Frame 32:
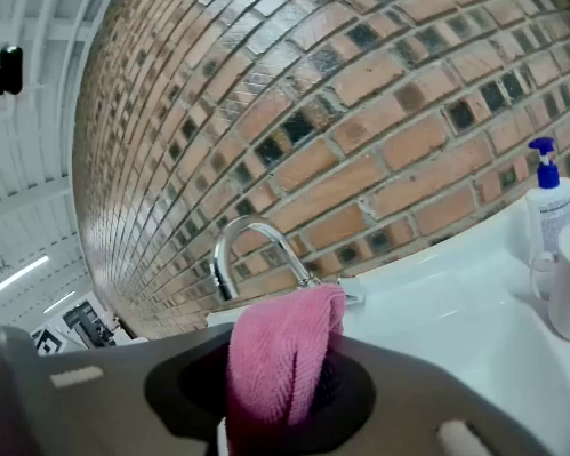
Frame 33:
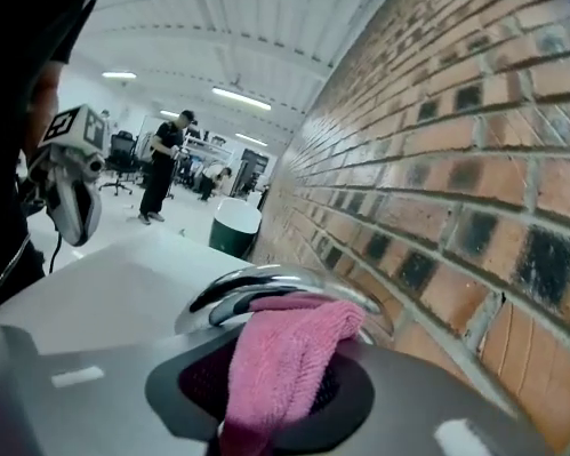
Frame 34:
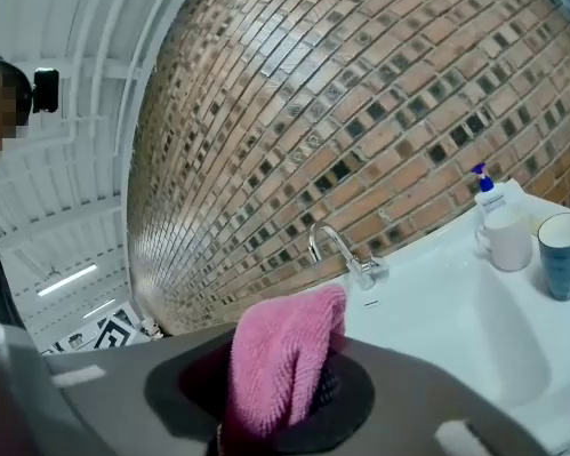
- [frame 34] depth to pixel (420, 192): 41 cm.
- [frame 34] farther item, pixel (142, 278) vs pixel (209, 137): Pixel (142, 278).
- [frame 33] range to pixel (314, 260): 43 cm.
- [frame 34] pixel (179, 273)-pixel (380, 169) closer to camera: Pixel (380, 169).
